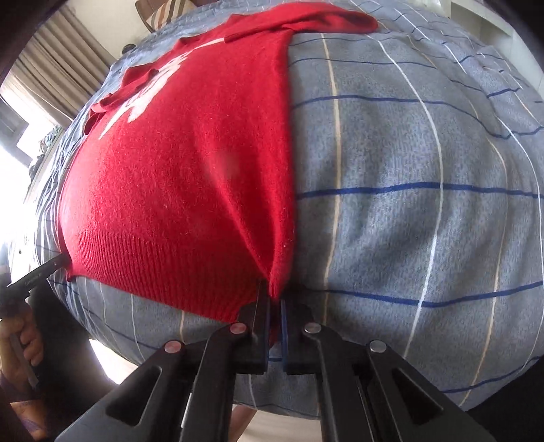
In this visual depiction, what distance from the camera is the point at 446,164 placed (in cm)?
6.2

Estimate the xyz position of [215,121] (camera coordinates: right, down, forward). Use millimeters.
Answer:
(-34, -65, 105)

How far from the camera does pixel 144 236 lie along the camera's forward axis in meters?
0.101

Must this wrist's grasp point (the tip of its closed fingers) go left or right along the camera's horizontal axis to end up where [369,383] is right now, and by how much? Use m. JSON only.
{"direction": "right", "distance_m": 0.032}

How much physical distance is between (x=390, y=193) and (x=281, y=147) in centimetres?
5.3

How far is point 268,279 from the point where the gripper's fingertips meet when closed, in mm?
34

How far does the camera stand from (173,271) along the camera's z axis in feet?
0.334

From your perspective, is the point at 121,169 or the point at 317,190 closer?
the point at 317,190

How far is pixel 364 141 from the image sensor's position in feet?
0.260

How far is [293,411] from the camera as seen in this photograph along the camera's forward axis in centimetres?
8.8

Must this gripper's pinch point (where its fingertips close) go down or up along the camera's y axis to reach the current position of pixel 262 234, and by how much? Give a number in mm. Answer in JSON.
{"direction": "up", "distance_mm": 36}

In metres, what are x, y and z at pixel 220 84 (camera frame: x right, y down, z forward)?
(-0.037, -0.102, 0.113)

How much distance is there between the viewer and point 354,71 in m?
0.087

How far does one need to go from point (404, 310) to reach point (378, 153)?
67 mm

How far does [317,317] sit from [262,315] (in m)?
0.028

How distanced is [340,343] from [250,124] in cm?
11.1

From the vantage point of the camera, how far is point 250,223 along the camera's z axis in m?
0.097

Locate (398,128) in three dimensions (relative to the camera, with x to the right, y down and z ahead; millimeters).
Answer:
(56, -47, 74)

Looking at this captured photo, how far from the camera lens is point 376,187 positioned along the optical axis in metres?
0.078

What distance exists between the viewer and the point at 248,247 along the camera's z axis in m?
0.098

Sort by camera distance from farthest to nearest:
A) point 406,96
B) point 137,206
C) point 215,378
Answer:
point 137,206
point 406,96
point 215,378

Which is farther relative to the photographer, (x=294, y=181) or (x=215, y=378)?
(x=294, y=181)

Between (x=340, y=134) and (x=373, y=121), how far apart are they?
0.71 inches

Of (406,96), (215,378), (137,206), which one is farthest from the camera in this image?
(137,206)

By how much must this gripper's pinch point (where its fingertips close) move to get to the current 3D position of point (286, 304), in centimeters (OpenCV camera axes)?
(0.4, -0.5, -4.2)

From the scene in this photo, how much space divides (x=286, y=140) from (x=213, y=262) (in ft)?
0.231
